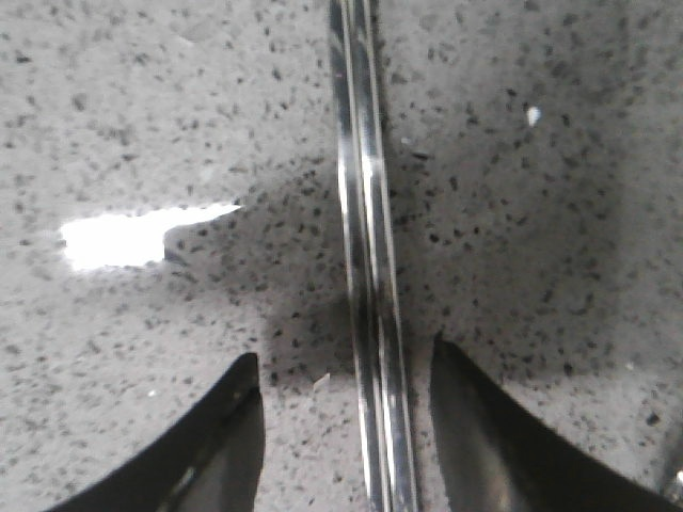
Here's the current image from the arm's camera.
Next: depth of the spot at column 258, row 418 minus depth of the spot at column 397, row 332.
I'd say -0.026 meters.
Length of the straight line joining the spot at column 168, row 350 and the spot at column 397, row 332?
Just about 0.058 meters.
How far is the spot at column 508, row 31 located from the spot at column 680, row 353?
About 0.088 meters.
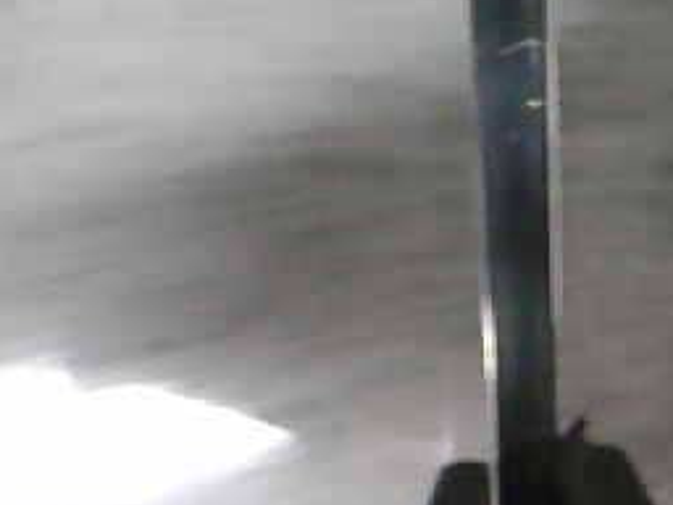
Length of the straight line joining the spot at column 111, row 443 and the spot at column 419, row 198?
Just about 0.046 meters.
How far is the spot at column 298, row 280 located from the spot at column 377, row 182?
About 0.015 meters.
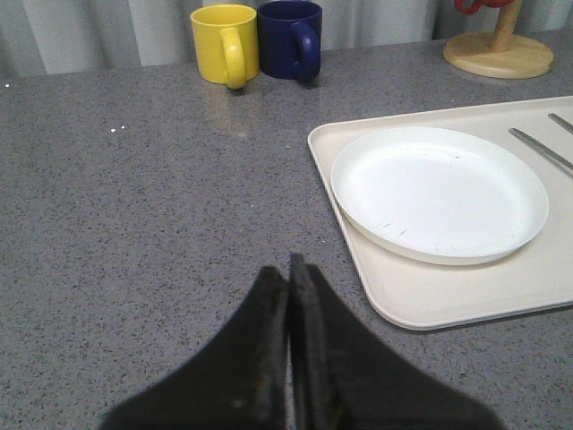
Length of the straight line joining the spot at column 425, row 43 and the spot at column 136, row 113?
Just about 0.461 meters.
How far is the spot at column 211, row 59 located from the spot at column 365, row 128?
About 0.235 meters.
